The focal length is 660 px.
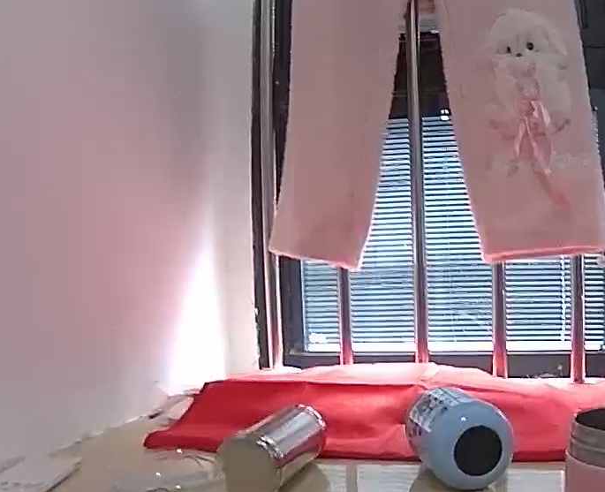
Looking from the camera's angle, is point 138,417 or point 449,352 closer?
point 138,417

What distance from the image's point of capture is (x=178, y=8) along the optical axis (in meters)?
1.129

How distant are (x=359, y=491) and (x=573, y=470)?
0.298m

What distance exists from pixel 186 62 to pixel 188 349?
51.8 centimetres

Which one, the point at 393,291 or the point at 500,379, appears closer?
the point at 500,379

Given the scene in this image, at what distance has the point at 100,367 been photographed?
35.22 inches

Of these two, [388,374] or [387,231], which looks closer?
[388,374]

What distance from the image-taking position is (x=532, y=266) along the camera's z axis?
107.4cm

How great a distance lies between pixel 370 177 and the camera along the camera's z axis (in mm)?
1027

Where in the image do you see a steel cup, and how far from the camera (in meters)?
[271,443], 0.565 meters

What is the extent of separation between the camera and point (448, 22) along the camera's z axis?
1.026m

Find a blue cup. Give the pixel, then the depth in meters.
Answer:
[461, 439], 0.545 meters

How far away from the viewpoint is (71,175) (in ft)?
2.800

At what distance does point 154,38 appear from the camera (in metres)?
1.057

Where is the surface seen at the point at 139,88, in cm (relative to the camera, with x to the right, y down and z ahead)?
(-26.6, -25.8, 102.4)

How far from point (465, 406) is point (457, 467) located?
0.056 metres

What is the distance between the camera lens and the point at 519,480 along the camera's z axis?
1.864 ft

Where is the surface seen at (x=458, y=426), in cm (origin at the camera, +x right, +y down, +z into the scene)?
(13.6, 15.7, 54.7)

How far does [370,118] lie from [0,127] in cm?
57.0
